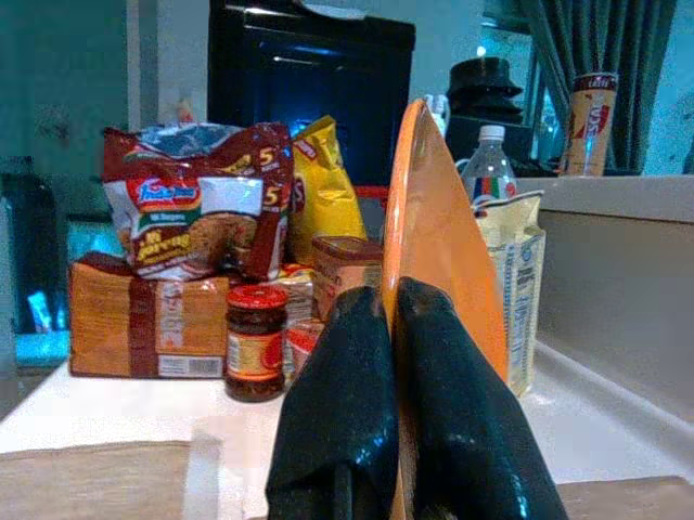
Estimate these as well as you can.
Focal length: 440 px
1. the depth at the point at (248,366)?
41.8 cm.
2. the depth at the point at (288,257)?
52.7 cm.
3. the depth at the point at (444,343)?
6.9 cm.
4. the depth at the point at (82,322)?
43.2 cm.
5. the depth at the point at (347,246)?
41.3 cm.
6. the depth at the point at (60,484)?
29.1 cm.
